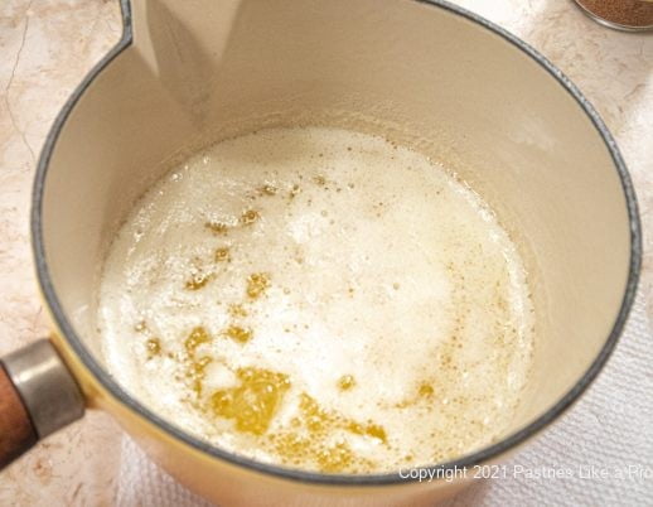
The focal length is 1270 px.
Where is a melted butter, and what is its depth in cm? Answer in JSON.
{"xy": [322, 307], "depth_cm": 38.2}
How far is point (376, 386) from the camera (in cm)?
36.7
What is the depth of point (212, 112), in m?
0.404
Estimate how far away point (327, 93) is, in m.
0.413
